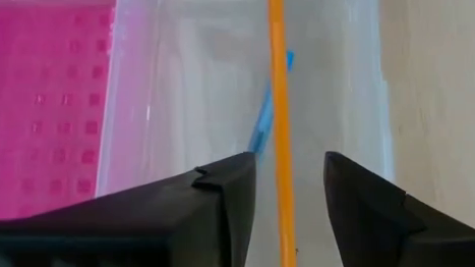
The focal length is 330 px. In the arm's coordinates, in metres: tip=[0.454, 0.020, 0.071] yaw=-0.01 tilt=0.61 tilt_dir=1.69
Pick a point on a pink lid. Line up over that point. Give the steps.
Pink lid: pixel (21, 87)
Spot straight below the gripper: (293, 179)
Gap right in the image ~ -0.165 m
Gap up in the image ~ 0.055 m
Image right, in the arm's axes = (cos(yaw), sin(yaw)) = (cos(-0.01), sin(-0.01)) = (1.000, -0.010)
Image up, in the arm's axes = (-sin(yaw), cos(yaw)) = (0.010, 1.000)
Move = gap right * image right + gap up * image up = -0.165 * (1.000, -0.010) + 0.055 * (0.010, 1.000) = (-0.164, 0.057) m
New position = tip + move = (0.454, 0.020) + (-0.164, 0.057) = (0.290, 0.077) m
Distance to move = sqrt((-0.164)**2 + 0.057**2) = 0.174 m
Lined up to begin with (within 0.02 m)? 0.174 >= 0.02, so no
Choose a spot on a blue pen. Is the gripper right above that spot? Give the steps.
Blue pen: pixel (261, 123)
Spot straight below the gripper: (293, 179)
Gap right in the image ~ -0.017 m
Gap up in the image ~ 0.030 m
Image right, in the arm's axes = (cos(yaw), sin(yaw)) = (cos(-0.01), sin(-0.01)) = (1.000, -0.010)
Image up, in the arm's axes = (-sin(yaw), cos(yaw)) = (0.010, 1.000)
Move = gap right * image right + gap up * image up = -0.017 * (1.000, -0.010) + 0.030 * (0.010, 1.000) = (-0.017, 0.030) m
New position = tip + move = (0.454, 0.020) + (-0.017, 0.030) = (0.437, 0.050) m
Distance to move = sqrt((-0.017)**2 + 0.030**2) = 0.034 m
Lined up (within 0.02 m)? 0.034 >= 0.02, so no
